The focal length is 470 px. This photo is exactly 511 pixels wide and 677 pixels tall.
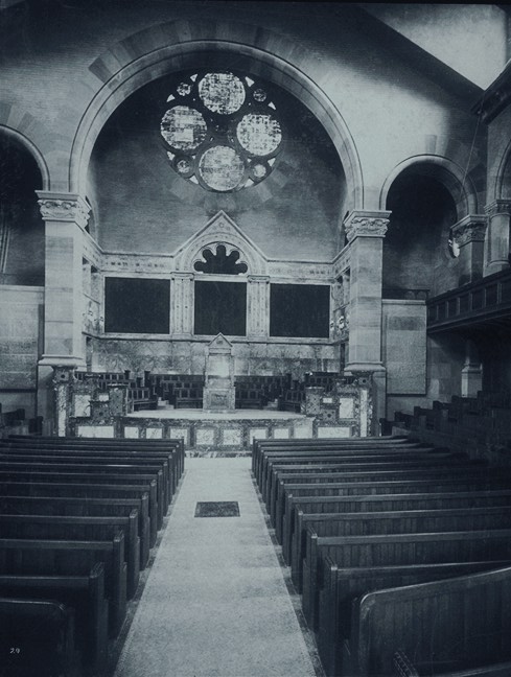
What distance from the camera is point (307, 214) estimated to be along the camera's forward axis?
17203mm

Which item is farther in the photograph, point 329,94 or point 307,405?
point 329,94

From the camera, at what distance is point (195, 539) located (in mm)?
4648

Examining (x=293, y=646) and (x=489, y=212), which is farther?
(x=489, y=212)

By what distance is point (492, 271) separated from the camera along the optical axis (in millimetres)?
12023

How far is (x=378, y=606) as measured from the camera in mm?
2023

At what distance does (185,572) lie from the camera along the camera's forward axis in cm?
388

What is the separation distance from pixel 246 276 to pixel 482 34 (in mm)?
9491

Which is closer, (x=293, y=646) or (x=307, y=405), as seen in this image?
(x=293, y=646)

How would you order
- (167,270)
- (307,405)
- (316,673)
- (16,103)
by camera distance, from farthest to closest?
(167,270), (16,103), (307,405), (316,673)

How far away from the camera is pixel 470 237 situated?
1294cm

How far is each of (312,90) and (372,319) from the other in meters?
6.60

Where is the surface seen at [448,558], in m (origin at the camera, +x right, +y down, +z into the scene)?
(1.22, 1.38, 2.94)

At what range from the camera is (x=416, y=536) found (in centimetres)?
288

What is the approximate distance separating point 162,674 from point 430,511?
203 centimetres

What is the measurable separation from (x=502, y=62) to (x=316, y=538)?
43.1ft

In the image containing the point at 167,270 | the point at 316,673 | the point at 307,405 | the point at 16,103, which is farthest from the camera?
the point at 167,270

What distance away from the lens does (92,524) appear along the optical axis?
309 cm

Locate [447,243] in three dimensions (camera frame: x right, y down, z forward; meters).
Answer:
(6.06, -2.98, 14.71)

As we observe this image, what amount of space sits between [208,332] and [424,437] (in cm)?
997

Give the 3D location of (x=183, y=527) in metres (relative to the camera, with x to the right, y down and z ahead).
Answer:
(-0.77, 2.03, 5.02)

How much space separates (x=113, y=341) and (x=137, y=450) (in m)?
10.4

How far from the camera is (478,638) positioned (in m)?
2.23
